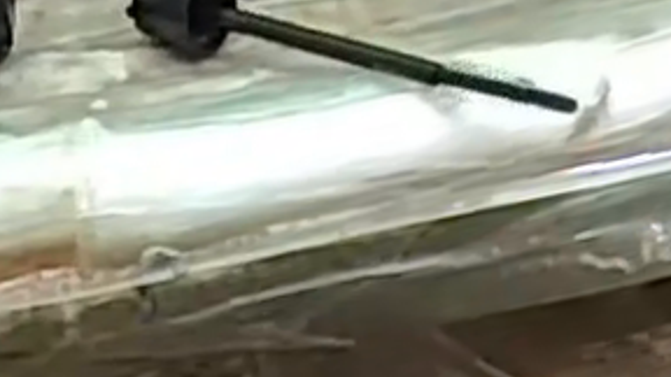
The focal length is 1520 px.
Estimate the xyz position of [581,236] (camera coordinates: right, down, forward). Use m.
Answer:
(0.042, 0.008, 0.260)

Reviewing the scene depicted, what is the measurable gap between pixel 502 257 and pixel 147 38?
0.258ft

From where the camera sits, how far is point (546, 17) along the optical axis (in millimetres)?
294

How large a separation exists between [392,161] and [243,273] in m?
0.031

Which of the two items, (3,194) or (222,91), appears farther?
(222,91)

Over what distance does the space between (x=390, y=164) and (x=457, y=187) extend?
1.2cm

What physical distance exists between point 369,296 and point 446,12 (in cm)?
6.9

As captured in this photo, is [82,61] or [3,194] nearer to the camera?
[3,194]

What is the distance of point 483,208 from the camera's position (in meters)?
0.255

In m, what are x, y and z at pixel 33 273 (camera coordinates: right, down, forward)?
(-0.046, 0.013, 0.234)

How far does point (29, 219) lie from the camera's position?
0.754 feet

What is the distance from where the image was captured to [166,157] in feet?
0.784

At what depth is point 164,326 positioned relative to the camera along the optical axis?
0.242 metres

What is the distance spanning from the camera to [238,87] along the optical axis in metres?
0.260

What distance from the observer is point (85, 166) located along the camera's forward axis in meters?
0.234

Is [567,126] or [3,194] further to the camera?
[567,126]

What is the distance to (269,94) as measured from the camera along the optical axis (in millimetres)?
253

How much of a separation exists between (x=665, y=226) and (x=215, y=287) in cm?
8.0

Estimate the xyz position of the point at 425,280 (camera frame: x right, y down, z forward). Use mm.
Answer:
(15, 15, 256)

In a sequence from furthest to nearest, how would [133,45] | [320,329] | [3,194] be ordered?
[133,45] → [320,329] → [3,194]

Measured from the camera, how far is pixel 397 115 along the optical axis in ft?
0.832

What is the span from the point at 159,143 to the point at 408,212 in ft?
0.140

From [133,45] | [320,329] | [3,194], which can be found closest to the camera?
[3,194]
